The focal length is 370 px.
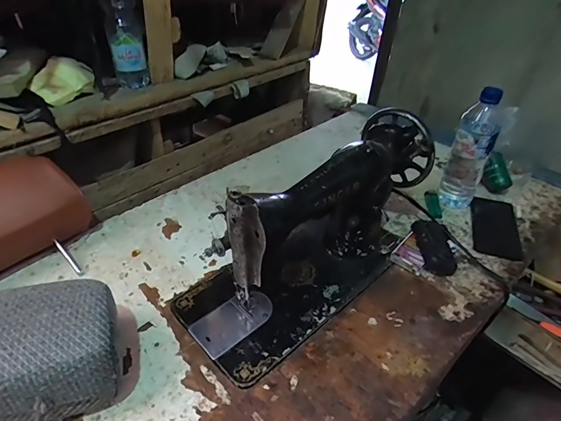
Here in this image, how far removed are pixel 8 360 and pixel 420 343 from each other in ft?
1.55

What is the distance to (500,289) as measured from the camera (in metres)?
0.58

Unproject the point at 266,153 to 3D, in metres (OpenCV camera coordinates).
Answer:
(-0.034, -0.135, 0.889)

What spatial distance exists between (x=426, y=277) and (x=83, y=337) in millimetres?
485

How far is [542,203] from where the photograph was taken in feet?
2.53

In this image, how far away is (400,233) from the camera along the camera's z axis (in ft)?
2.23

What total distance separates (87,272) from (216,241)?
25.2 cm

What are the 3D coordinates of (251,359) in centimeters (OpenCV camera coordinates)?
(-3.7, 19.1, 48.0)

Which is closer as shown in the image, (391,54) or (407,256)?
(407,256)

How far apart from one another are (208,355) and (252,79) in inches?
27.39

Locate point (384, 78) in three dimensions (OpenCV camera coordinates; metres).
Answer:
(0.297, -0.377, 1.068)

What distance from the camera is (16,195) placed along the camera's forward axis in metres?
0.57

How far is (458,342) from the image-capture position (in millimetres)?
506

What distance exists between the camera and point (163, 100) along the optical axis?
0.78 m

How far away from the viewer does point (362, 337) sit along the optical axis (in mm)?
508

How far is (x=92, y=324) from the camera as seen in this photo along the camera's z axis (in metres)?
0.39

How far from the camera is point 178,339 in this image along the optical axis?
501 mm

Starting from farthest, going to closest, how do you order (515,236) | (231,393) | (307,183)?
1. (515,236)
2. (307,183)
3. (231,393)

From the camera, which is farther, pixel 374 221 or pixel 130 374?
pixel 374 221

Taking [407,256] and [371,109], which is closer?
[407,256]

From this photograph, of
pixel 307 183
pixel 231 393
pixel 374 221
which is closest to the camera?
pixel 231 393

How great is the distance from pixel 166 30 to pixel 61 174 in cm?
35.6

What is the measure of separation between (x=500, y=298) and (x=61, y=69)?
2.834 feet
